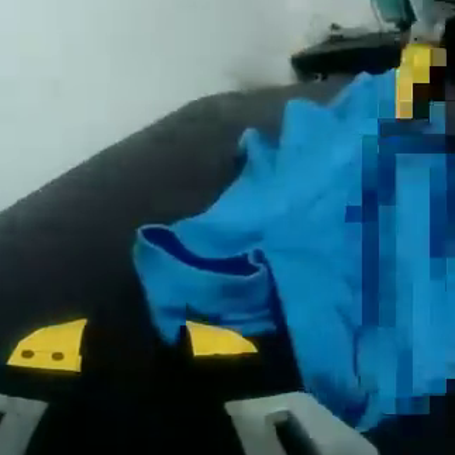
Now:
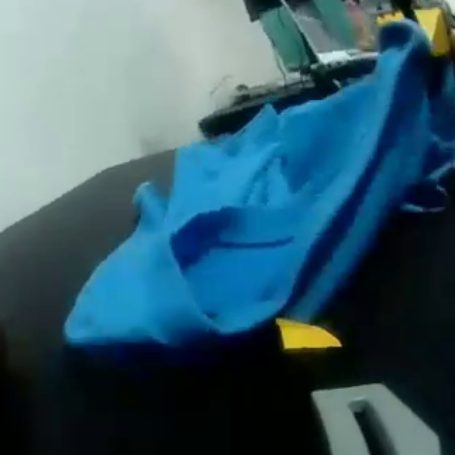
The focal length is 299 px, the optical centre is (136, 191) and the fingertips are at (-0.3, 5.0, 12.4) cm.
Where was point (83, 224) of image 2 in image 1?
[185, 160]
